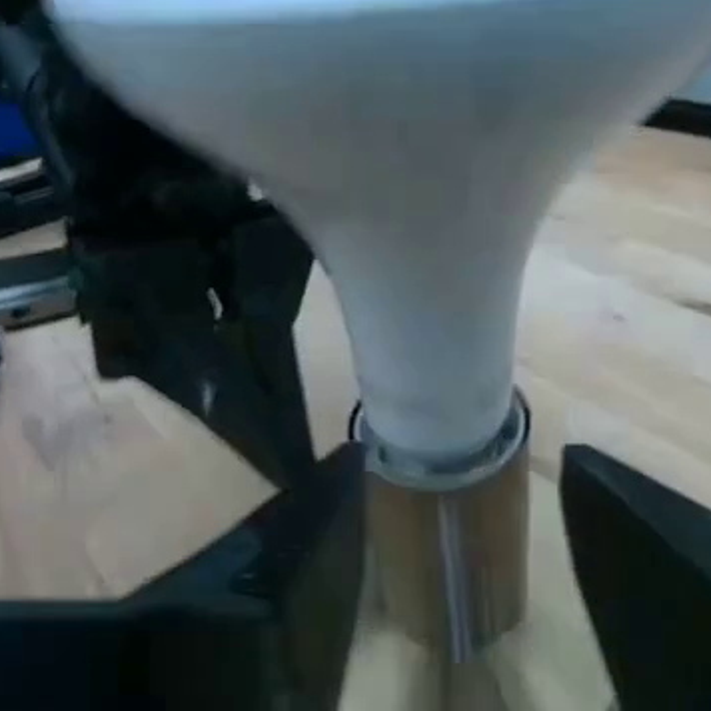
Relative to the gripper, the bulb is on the left.
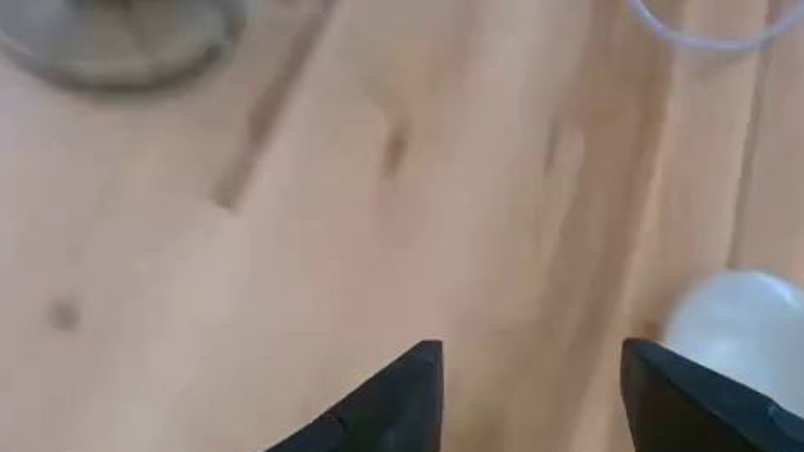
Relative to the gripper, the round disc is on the left.
